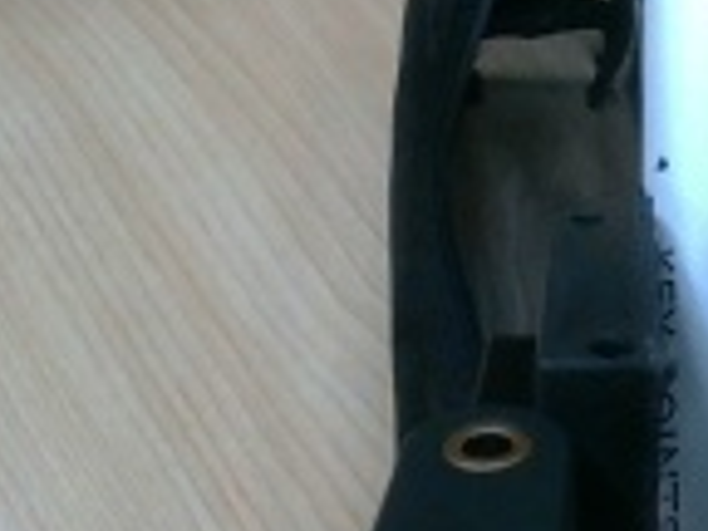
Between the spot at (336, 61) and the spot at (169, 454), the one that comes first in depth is the spot at (169, 454).
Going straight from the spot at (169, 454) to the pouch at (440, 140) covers 10.5 cm.
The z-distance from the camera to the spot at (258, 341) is 29.0 cm.
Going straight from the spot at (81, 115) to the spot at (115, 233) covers 4.6 cm.
